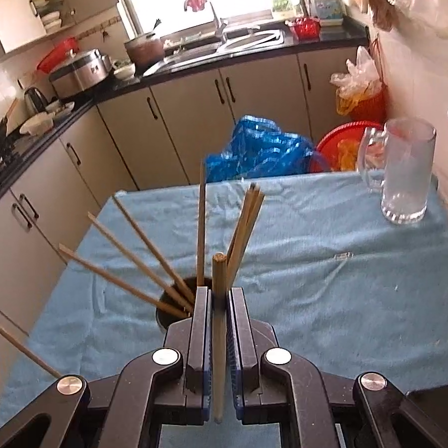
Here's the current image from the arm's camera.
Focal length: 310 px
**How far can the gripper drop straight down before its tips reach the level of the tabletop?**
24.6 cm

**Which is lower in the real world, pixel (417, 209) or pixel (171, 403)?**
Pixel (417, 209)

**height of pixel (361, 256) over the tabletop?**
0.0 cm

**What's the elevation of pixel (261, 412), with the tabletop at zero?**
27.3 cm

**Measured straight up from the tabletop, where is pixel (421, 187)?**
6.6 cm

